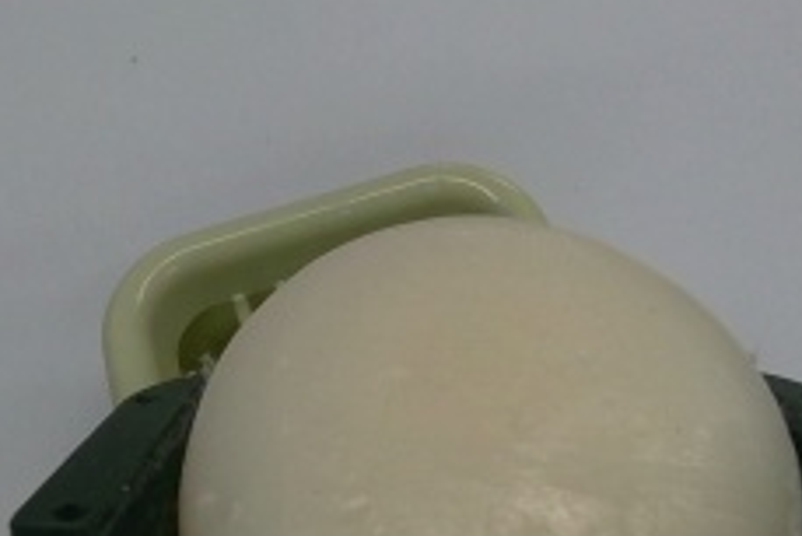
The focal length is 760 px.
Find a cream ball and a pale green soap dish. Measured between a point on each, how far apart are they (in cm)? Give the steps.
Cream ball: pixel (492, 502), depth ≈ 6.7 cm
Pale green soap dish: pixel (197, 282), depth ≈ 14.4 cm
Offset across the image ≈ 5.4 cm
Depth offset = 14.4 - 6.7 = 7.7 cm
Distance = sqrt(offset across the image^2 + depth offset^2) = sqrt(5.4^2 + 7.7^2) = 9.4 cm
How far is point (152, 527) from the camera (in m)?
0.075
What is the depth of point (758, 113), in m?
0.196
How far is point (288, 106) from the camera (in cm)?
20.1
